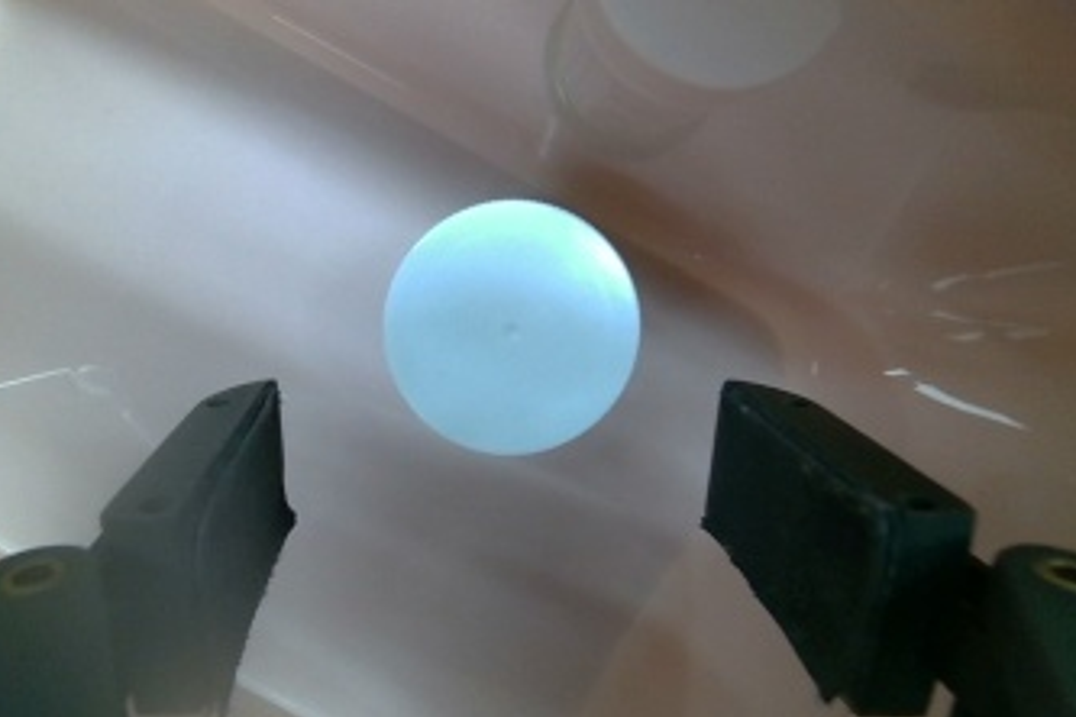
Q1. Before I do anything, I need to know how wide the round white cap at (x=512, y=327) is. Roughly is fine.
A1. 4 cm.

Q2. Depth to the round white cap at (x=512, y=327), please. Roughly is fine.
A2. 11 cm.

